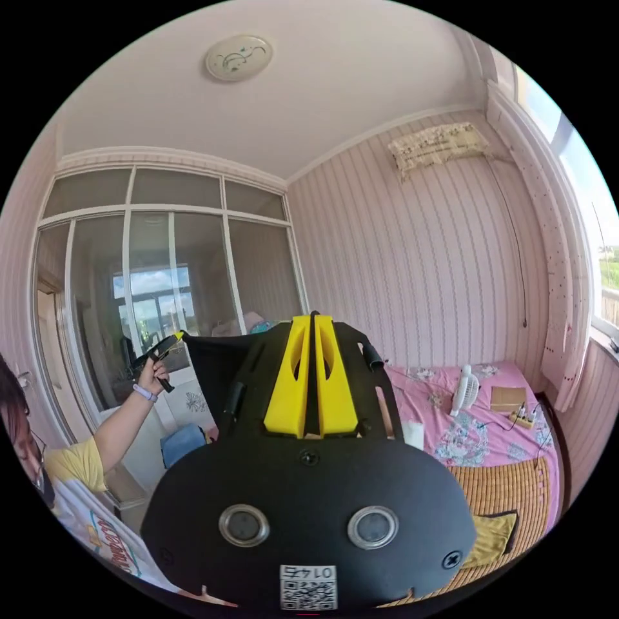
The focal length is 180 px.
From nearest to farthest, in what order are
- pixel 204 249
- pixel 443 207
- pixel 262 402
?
pixel 262 402, pixel 443 207, pixel 204 249

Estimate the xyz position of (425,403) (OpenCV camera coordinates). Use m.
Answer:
(0.806, 0.614, 1.005)

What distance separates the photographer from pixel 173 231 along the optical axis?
125.3cm

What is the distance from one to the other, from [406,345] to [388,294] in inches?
20.34

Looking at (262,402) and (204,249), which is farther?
(204,249)

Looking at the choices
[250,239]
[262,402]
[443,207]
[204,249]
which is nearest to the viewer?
[262,402]

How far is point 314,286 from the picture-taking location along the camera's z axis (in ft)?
6.929

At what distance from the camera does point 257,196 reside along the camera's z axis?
183.6 cm

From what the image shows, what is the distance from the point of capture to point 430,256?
4.167 ft

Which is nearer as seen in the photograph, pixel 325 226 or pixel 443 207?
pixel 443 207

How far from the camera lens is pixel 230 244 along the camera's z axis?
164.4 centimetres

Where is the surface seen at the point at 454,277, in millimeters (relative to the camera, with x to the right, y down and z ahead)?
(1187, -305, 1170)

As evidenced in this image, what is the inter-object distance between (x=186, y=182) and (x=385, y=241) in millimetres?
2017

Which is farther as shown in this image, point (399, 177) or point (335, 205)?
point (335, 205)

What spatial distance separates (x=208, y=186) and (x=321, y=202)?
1242 millimetres

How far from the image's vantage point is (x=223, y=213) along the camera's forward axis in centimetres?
154.3

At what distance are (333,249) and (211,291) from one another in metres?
1.306

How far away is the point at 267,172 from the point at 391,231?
164.5cm

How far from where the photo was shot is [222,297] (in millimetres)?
1617

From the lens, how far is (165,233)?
1.201m

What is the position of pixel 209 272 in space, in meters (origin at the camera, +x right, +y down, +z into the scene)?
(-0.947, -0.405, 1.536)

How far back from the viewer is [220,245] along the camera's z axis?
160.1cm

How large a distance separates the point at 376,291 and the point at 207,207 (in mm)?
1866
